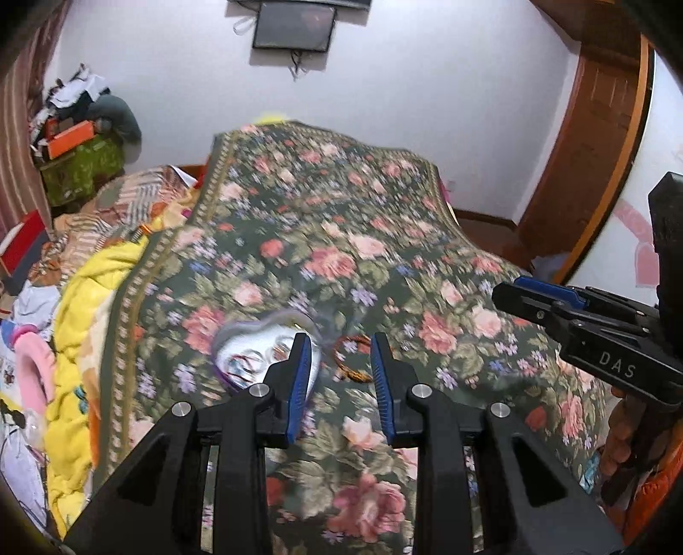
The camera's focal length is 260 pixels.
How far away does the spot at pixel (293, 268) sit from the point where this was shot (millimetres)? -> The spot at pixel (293, 268) sits about 311 mm away.
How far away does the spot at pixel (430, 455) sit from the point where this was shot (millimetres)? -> The spot at pixel (430, 455) sits about 51 mm away.
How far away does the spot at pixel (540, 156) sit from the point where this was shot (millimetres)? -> The spot at pixel (540, 156) sits about 1620 mm away.
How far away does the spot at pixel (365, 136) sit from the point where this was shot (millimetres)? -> The spot at pixel (365, 136) sits about 1447 mm away.
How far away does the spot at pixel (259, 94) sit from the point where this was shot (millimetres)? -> The spot at pixel (259, 94) sits about 1148 mm away.
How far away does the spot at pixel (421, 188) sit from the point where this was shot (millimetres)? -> The spot at pixel (421, 188) sits about 806 mm away.
